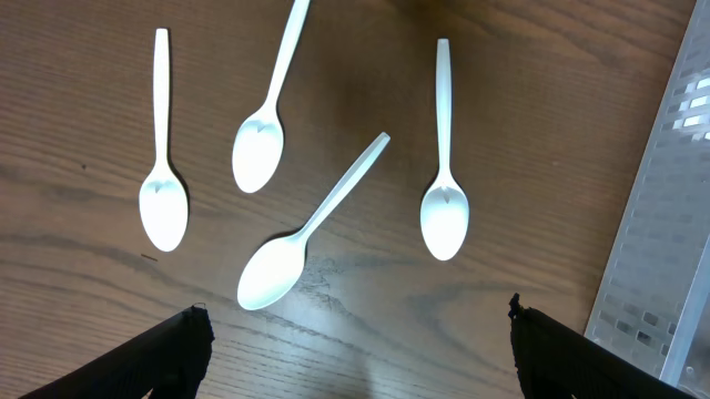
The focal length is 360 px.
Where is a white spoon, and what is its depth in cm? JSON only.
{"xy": [445, 203], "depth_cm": 27.9}
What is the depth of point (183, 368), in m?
0.084
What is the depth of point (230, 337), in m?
0.287
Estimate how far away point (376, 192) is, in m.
0.281
